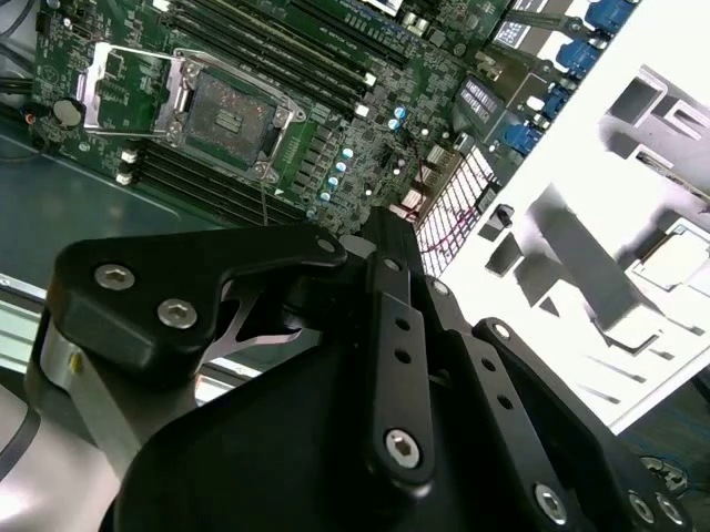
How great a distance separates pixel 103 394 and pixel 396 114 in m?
0.293

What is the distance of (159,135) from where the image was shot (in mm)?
341

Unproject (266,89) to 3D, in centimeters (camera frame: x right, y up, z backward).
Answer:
(-6.4, 12.7, -32.2)

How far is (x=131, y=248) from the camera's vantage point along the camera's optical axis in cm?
8.2

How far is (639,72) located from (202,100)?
0.305m

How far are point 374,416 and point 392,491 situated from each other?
0.011 metres

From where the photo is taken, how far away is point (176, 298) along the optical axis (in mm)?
76

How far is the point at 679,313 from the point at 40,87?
607mm

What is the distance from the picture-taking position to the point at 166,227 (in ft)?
1.158

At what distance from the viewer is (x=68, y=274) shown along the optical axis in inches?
2.77

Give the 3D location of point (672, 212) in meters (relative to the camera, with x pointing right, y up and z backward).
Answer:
(0.275, 0.043, -0.374)

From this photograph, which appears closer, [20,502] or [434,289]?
[434,289]

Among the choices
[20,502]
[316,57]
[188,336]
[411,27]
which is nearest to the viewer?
[188,336]

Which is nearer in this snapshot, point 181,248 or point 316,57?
point 181,248

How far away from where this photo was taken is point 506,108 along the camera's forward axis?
0.221 meters

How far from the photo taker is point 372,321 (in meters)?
0.090

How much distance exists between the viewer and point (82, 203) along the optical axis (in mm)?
328

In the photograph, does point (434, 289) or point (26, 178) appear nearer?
point (434, 289)

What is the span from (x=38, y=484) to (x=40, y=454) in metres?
0.025

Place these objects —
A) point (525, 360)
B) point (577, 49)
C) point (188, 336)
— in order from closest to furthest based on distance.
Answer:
point (188, 336) < point (525, 360) < point (577, 49)

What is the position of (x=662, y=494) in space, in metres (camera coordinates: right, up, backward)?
(0.059, -0.045, -0.083)

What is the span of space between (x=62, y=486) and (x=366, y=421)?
17.51 inches

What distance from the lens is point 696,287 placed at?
423 millimetres
